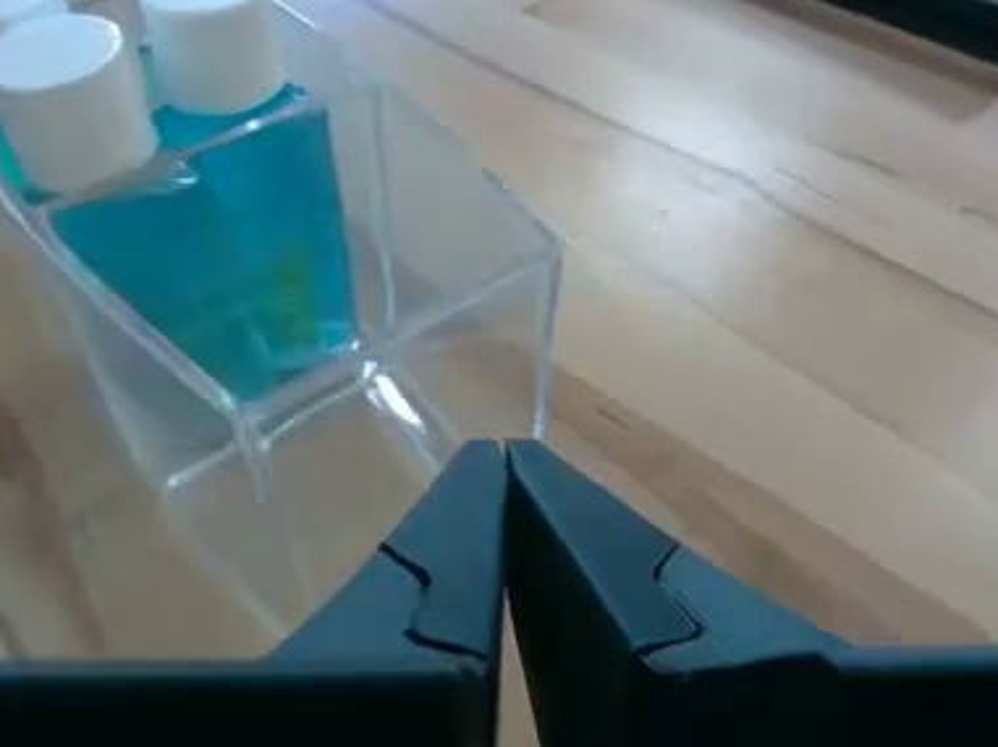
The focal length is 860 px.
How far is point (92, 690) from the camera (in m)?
0.034
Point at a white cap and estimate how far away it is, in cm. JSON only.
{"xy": [58, 66], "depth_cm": 13.2}
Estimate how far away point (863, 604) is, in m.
0.169
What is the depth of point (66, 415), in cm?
21.3
